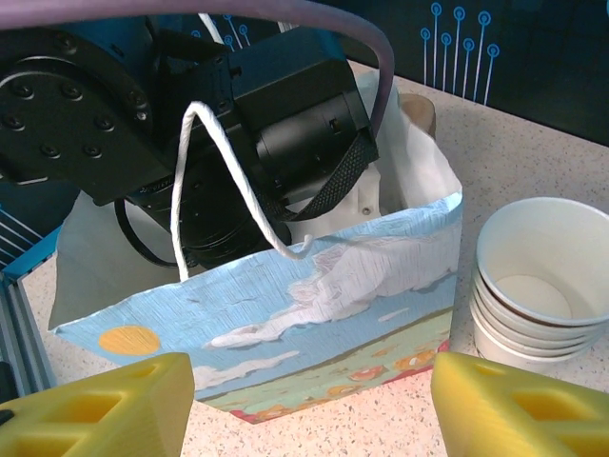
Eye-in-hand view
Query: If each half of the frame held a separate inventory, which half's inventory, right or left, would contain the white cup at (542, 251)?
Result: right
Query: For a person standing where the camera is and facing the same way, which hand, right or left, is nearer to the white cup?
Result: right
